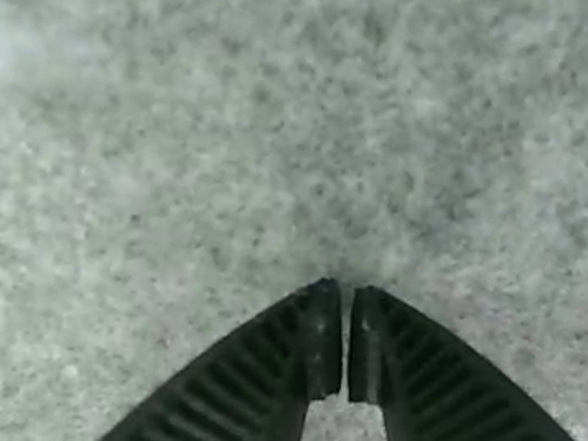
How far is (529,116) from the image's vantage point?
0.335ft

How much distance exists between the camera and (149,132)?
11.5cm

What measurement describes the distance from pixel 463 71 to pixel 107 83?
0.051 m

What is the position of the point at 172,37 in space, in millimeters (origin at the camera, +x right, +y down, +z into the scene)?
(-17, -26, 106)

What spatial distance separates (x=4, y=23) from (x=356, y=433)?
0.292ft

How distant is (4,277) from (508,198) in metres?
0.084

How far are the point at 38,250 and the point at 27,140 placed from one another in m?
0.020

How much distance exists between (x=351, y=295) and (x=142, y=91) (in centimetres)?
4.6

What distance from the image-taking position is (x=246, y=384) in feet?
0.341

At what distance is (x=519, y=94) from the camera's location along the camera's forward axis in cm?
10.1

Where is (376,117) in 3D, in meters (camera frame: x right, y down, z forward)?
(0.012, -0.015, 0.107)

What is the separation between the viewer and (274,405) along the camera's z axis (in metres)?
0.101

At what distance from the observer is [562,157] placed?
105mm

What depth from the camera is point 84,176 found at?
0.396ft

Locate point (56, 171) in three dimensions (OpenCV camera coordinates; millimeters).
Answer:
(-36, -8, 121)

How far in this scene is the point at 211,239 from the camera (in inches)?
4.84

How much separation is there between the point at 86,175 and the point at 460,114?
58 mm

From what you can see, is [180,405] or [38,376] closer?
[180,405]

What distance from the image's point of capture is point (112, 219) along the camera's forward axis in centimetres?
12.4

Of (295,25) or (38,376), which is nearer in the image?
(295,25)
